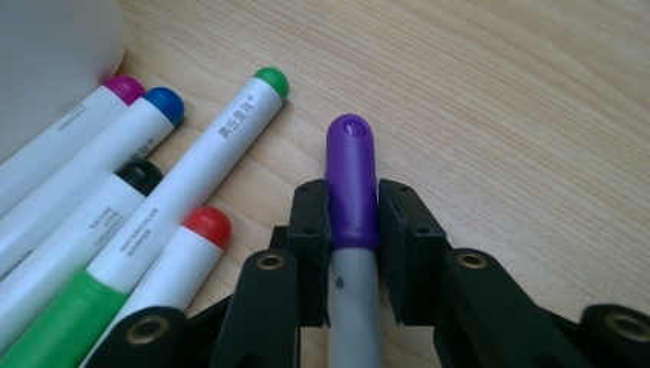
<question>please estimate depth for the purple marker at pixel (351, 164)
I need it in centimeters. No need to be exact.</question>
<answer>9 centimeters</answer>
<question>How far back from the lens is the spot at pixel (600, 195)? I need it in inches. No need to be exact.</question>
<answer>5 inches</answer>
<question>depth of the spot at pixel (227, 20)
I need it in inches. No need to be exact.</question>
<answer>6 inches</answer>
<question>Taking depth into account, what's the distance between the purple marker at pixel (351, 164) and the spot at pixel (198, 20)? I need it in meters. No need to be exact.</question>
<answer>0.11 meters</answer>
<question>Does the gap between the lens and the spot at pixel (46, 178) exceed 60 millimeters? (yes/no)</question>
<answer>Yes</answer>
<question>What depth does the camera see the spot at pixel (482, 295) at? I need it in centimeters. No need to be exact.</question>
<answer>6 centimeters</answer>
